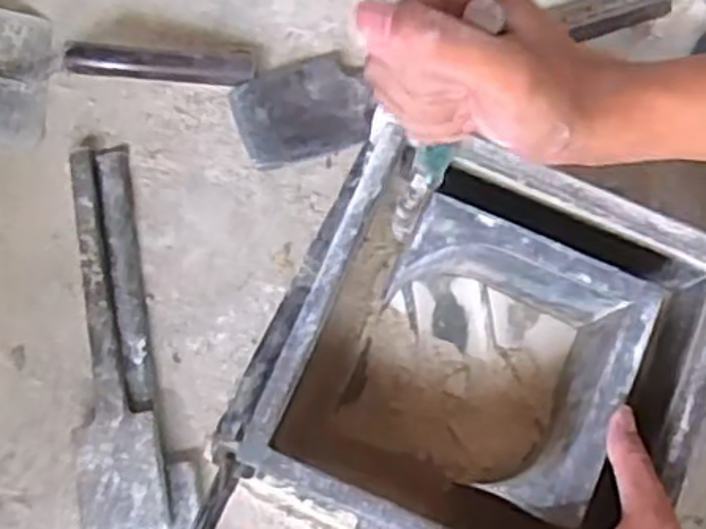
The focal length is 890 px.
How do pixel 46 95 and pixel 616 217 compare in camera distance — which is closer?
pixel 616 217

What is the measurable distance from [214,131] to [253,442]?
277 millimetres

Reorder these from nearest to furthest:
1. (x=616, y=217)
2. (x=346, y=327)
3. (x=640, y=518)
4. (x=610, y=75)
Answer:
(x=610, y=75), (x=640, y=518), (x=616, y=217), (x=346, y=327)

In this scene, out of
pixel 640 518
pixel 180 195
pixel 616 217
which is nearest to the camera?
pixel 640 518

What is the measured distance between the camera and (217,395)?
61.9cm

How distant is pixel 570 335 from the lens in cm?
59.1

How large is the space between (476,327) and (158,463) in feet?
0.746

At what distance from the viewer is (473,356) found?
1.917 feet

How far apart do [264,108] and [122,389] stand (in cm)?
22.3

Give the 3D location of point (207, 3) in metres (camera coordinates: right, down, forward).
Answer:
(-0.114, -0.205, 0.692)

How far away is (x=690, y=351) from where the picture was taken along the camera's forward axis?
0.517 metres

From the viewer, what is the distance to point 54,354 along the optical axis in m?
0.634

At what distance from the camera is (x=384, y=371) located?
1.890 ft

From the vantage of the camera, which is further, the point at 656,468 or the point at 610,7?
the point at 610,7

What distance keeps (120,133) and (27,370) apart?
7.39 inches

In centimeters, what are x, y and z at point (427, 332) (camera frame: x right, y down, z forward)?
(4.8, 4.4, 58.2)

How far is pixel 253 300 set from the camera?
63.4 centimetres

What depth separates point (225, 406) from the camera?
616 millimetres

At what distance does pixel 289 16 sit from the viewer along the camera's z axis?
68.5 cm

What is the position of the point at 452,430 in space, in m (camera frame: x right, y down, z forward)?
(0.063, 0.105, 0.568)

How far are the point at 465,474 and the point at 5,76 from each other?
441 millimetres

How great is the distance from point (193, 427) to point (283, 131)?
8.53 inches

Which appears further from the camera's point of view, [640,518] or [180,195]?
[180,195]
